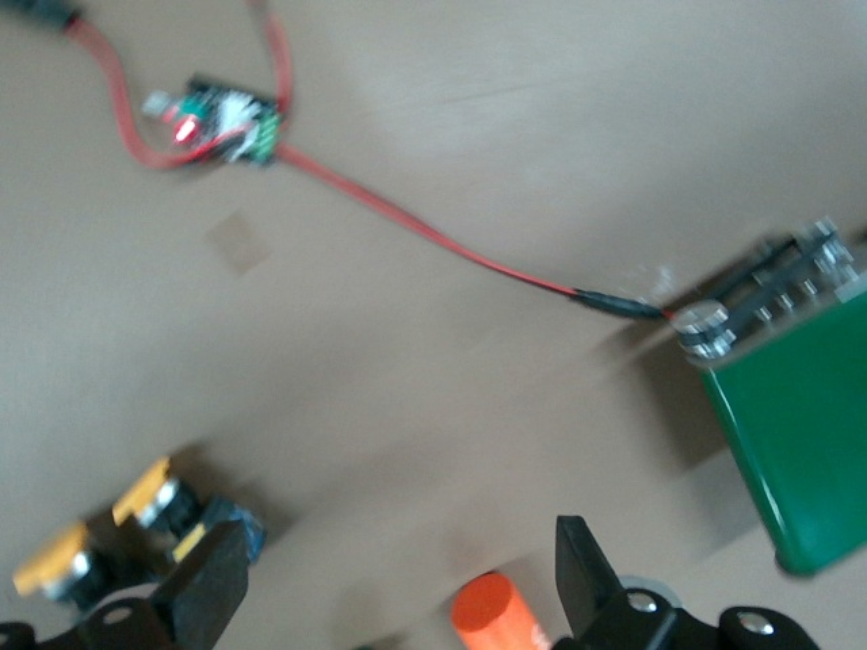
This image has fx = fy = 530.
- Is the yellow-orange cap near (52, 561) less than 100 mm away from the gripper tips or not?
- no
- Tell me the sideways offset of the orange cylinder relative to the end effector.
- 43 mm right
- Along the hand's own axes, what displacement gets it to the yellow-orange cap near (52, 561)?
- 198 mm left, 72 mm down, 111 mm forward
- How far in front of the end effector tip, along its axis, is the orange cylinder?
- 143 mm
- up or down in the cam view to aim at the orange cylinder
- down
